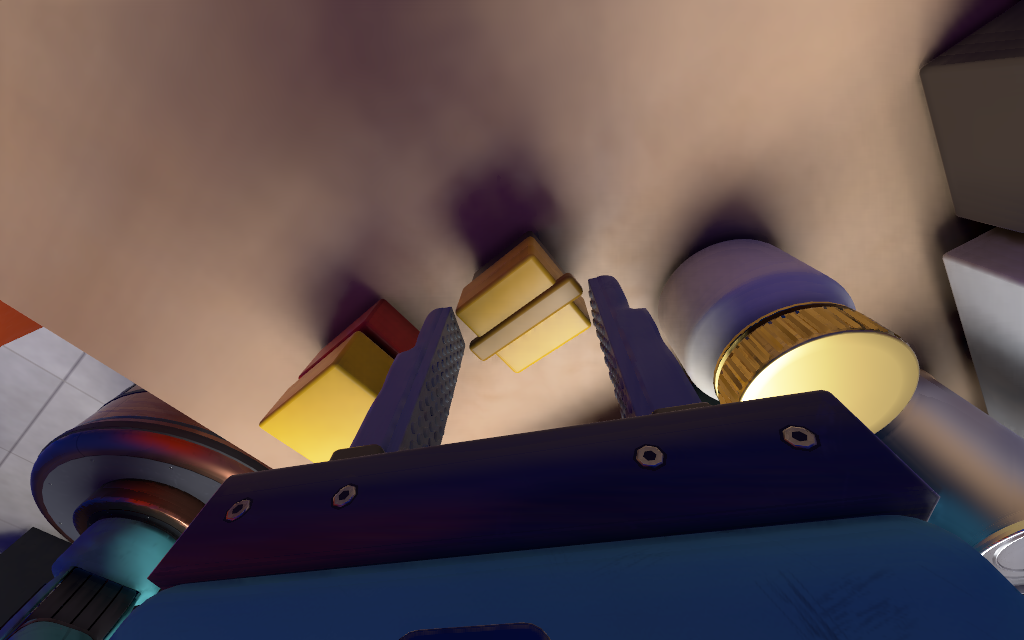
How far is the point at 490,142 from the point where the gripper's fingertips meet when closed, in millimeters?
72

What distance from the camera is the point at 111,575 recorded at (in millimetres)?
687

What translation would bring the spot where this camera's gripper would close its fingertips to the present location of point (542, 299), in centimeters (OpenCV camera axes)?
(0.7, -0.5, -1.1)

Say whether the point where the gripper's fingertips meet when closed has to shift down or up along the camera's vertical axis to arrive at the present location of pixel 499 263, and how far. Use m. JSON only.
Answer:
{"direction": "up", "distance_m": 0.021}

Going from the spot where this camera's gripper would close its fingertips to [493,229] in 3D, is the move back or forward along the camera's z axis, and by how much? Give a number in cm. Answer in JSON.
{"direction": "forward", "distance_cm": 2.1}

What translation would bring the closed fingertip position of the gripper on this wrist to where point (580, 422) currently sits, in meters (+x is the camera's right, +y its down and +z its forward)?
(0.038, 0.066, 0.079)

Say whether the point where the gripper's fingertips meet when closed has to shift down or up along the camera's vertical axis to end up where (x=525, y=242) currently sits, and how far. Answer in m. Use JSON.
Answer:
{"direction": "up", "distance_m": 0.029}

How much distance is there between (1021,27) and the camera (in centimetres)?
11.8

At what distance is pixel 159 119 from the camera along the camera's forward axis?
155 millimetres

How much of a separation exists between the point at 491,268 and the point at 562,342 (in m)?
0.043

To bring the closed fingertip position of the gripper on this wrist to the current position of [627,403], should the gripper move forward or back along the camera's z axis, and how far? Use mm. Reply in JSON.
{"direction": "back", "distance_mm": 67}

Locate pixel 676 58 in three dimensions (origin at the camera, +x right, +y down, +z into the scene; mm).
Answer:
(61, -97, 139)

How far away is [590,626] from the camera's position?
40mm

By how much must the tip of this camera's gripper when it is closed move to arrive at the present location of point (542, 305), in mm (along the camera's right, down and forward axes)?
(7, -3, -10)

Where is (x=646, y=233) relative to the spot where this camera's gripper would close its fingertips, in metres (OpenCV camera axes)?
(0.057, -0.037, 0.019)

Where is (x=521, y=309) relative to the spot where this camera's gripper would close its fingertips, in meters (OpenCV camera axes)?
(-0.001, -0.001, -0.008)

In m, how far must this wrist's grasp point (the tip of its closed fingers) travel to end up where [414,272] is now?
0.066

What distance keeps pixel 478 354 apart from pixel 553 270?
4.6 centimetres

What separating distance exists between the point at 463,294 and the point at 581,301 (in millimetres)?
50

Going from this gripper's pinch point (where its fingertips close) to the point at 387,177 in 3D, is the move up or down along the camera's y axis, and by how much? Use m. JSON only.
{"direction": "up", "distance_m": 0.060}
